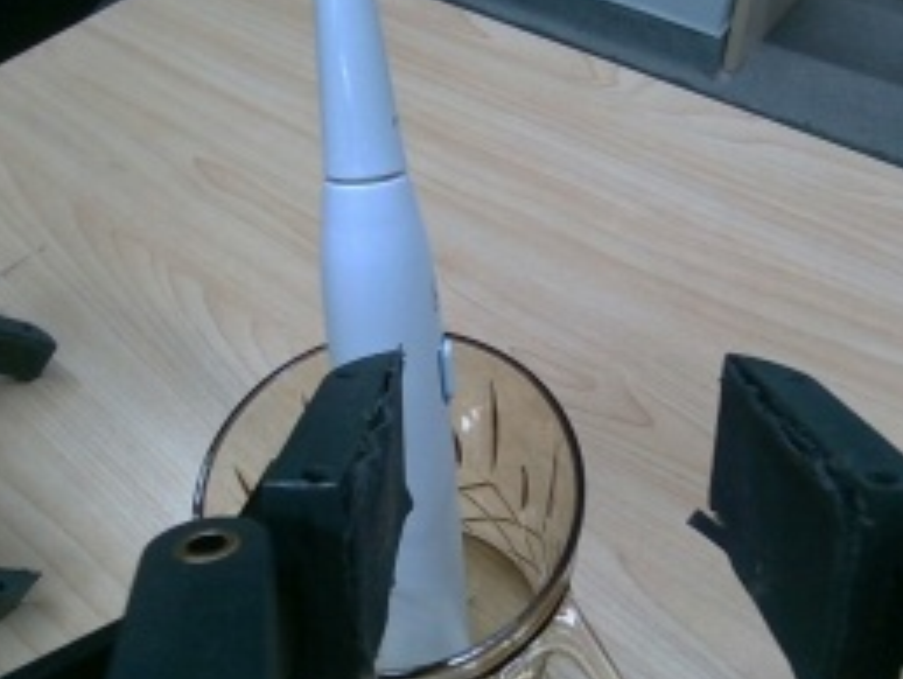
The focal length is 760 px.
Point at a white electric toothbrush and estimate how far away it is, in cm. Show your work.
Position in the image: (369, 243)
Opposite edges: (326, 313), (436, 295)
Apparent span = √((436 - 326)² + (313 - 295)²) = 111 px
Physical span ≈ 2.1 cm
Depth = focal length × physical span / apparent span = 760 × 2.1 / 111 = 14.4 cm
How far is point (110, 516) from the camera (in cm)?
25.7
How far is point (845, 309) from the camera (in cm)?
30.3
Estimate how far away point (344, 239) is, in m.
0.142
